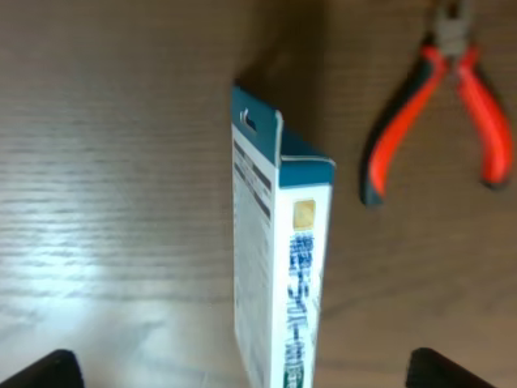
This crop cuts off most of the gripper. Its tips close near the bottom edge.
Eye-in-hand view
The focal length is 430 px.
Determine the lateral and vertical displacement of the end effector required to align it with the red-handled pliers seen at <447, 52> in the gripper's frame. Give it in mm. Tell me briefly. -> Roughly 98 mm to the right and 64 mm up.
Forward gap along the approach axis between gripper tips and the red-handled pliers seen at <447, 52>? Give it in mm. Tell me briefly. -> Something like 143 mm.
